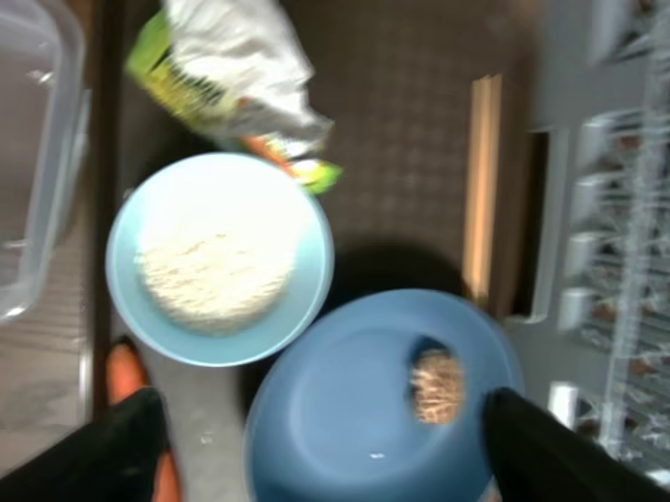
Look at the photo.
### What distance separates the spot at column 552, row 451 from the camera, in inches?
2.8

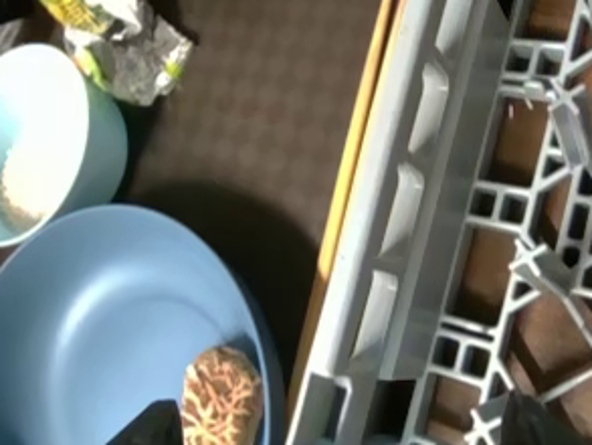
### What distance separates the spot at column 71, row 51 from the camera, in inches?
14.7

